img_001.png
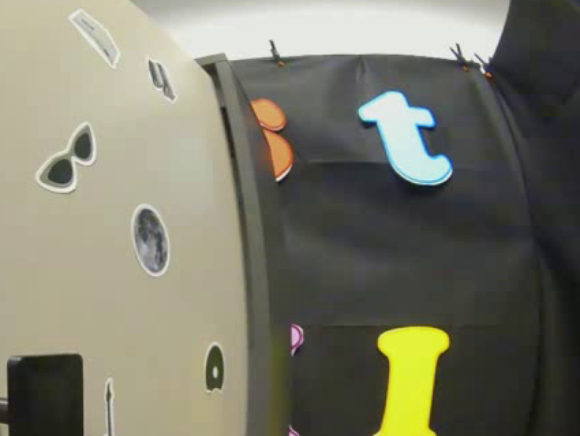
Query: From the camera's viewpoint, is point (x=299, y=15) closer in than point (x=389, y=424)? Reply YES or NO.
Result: NO
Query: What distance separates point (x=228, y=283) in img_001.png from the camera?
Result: 34.9 centimetres
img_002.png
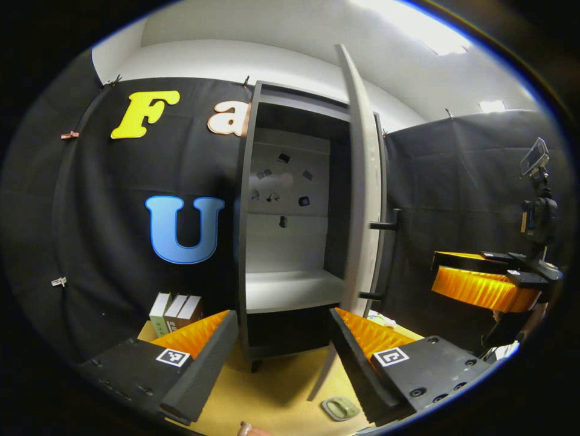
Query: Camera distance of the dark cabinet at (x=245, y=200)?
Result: 38.2 centimetres
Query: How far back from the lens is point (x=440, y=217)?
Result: 87.8 centimetres
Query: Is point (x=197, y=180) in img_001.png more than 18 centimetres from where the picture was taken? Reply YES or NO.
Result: YES
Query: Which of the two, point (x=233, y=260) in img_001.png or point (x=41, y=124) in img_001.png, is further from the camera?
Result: point (x=233, y=260) in img_001.png
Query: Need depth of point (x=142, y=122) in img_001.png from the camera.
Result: 26.7 centimetres
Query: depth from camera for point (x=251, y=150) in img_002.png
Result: 38.5 centimetres
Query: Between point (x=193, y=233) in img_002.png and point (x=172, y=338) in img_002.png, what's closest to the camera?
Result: point (x=172, y=338) in img_002.png
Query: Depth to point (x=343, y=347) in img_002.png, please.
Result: 9.1 centimetres
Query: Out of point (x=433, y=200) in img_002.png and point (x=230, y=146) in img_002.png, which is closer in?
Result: point (x=230, y=146) in img_002.png
